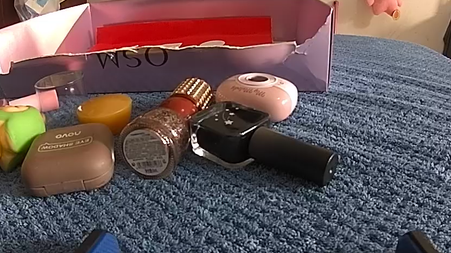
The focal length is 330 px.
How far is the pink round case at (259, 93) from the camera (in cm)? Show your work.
Actual size ≈ 4.9 cm
Endpoints: (223, 81), (295, 106)
Size in pixels = √((295 - 223)² + (106 - 81)²) = 76 px
Distance from the camera = focal length × actual size / size in pixels = 330 × 4.9 / 76 = 21.3 cm
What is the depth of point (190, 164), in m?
0.166
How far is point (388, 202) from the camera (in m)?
0.138
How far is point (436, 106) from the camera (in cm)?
24.0
